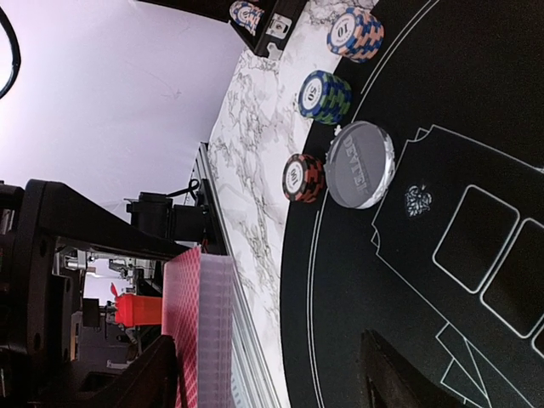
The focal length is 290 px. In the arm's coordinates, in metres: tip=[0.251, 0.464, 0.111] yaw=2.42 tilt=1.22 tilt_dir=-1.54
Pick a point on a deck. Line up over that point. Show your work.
Deck: at (200, 331)
Where the gripper would land: (268, 350)
Offset right in the image ≈ -0.003 m
Offset up in the image ≈ 0.008 m
Image right, in the arm's axes = (cos(yaw), sin(yaw)) = (cos(2.42), sin(2.42)) = (-0.751, 0.661)
Image up, in the arm's axes = (-sin(yaw), cos(yaw)) = (-0.661, -0.751)
Move = offset right * image right + offset up * image up = -0.003 * (-0.751, 0.661) + 0.008 * (-0.661, -0.751) = (-0.003, -0.008) m
New position = tip + move = (0.251, 0.464) + (-0.003, -0.008) = (0.248, 0.456) m
Length of the move = sqrt((-0.003)^2 + (-0.008)^2) = 0.009 m
Lined up to begin with (within 0.02 m)? 0.009 < 0.02, so yes
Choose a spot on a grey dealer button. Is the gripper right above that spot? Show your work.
Grey dealer button: at (361, 164)
Where the gripper would land: (268, 350)
Offset right in the image ≈ -0.028 m, ignoring height (the point only appears right of the landing spot because of the viewpoint)
Offset up in the image ≈ 0.101 m
Image right, in the arm's axes = (cos(yaw), sin(yaw)) = (cos(2.42), sin(2.42)) = (-0.751, 0.661)
Image up, in the arm's axes = (-sin(yaw), cos(yaw)) = (-0.661, -0.751)
Move = offset right * image right + offset up * image up = -0.028 * (-0.751, 0.661) + 0.101 * (-0.661, -0.751) = (-0.046, -0.094) m
New position = tip + move = (0.251, 0.464) + (-0.046, -0.094) = (0.205, 0.370) m
Length of the move = sqrt((-0.046)^2 + (-0.094)^2) = 0.105 m
Lined up (within 0.02 m)? 0.105 >= 0.02, so no
